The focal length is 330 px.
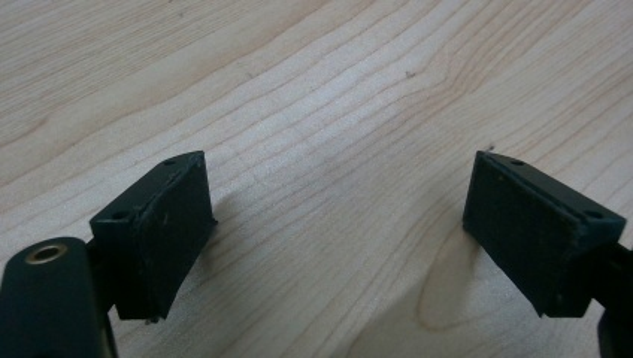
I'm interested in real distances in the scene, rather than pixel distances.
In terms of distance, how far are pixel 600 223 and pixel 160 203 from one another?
88 mm

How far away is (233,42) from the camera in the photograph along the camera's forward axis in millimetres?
139

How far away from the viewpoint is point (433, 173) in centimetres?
11.4

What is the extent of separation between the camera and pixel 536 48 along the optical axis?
138mm

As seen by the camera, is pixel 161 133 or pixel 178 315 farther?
pixel 161 133

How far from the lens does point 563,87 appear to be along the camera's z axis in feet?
0.424

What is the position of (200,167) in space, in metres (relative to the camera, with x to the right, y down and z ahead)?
(-0.031, -0.003, 0.088)

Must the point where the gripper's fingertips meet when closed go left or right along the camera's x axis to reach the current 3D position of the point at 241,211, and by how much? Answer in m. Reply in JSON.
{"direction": "left", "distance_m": 0.035}

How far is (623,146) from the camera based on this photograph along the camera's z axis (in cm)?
11.9

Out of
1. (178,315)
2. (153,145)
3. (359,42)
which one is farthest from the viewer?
(359,42)

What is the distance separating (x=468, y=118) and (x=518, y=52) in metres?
0.044

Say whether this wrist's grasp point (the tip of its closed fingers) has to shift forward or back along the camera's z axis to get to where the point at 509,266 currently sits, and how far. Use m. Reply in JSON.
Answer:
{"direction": "back", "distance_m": 0.031}

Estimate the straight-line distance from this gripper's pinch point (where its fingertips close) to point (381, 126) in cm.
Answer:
2.8

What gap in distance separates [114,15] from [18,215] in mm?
95

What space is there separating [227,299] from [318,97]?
0.079 m

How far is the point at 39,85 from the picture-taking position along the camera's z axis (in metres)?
0.129

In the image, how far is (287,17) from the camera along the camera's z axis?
0.474 feet

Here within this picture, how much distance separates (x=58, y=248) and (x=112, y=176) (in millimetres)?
56

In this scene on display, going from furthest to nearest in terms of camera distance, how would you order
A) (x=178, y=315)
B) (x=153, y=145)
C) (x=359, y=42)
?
(x=359, y=42), (x=153, y=145), (x=178, y=315)

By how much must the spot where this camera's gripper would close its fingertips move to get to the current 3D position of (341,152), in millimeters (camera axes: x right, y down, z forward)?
(-1, -11, 6)

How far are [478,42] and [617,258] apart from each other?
4.20 inches

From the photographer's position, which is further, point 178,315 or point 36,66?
point 36,66

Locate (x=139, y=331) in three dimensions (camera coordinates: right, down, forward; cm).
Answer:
(-4.8, 4.2, 8.7)

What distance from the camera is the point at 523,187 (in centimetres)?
7.5

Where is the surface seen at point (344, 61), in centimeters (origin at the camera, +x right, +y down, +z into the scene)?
(1.1, -4.9, 13.4)

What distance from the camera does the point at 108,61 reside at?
13.4 cm
